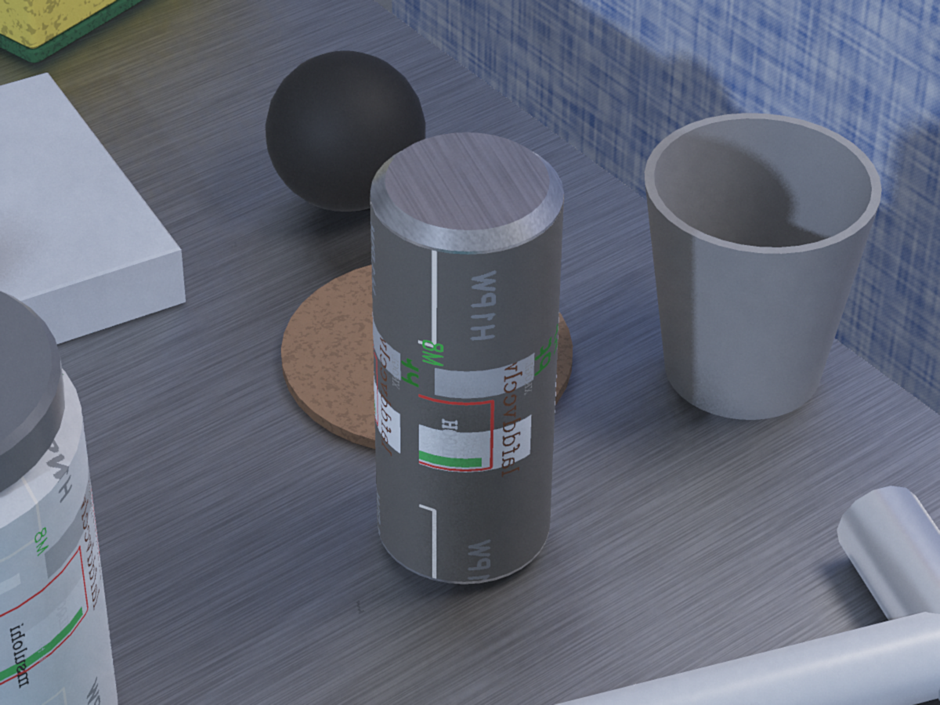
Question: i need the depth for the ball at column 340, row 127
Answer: 0.842 meters

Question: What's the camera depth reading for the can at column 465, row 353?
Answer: 0.676 meters

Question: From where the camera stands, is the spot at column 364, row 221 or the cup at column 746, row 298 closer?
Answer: The cup at column 746, row 298

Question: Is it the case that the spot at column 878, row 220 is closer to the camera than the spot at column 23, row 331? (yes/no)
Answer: No

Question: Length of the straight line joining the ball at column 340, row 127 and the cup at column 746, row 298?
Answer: 0.167 meters

